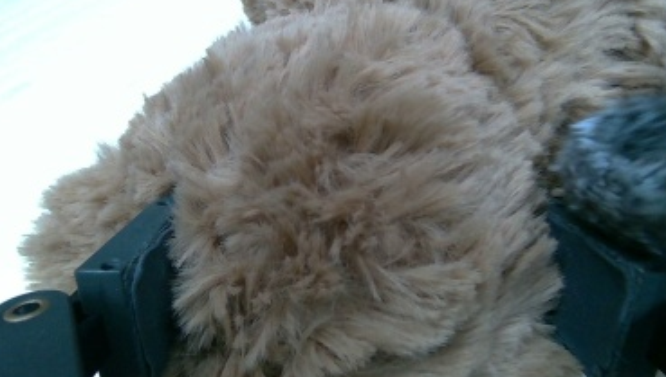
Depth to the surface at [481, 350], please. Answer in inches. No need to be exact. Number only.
3
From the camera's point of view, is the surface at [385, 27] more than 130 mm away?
nope
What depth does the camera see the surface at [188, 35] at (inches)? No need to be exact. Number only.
10
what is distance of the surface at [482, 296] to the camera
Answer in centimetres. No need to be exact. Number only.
7
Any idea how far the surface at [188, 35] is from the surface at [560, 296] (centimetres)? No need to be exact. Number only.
25
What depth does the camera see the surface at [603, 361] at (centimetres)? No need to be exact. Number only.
6
